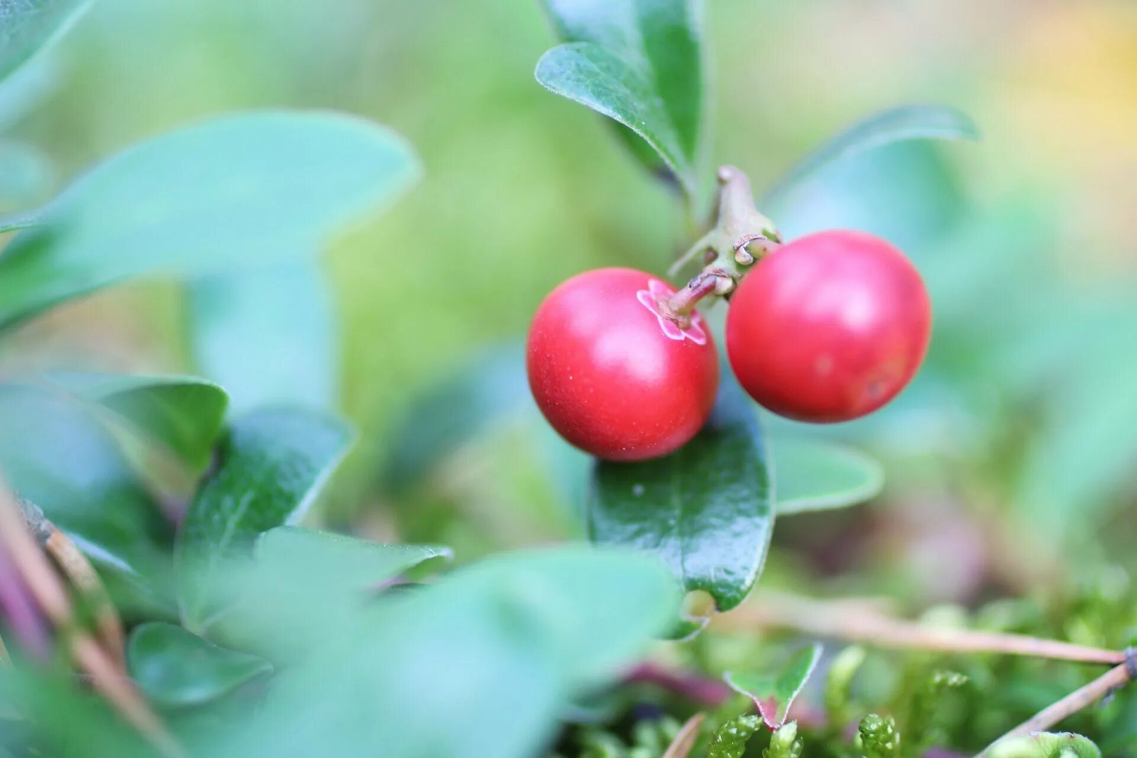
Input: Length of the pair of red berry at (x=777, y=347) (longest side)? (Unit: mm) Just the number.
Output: 16
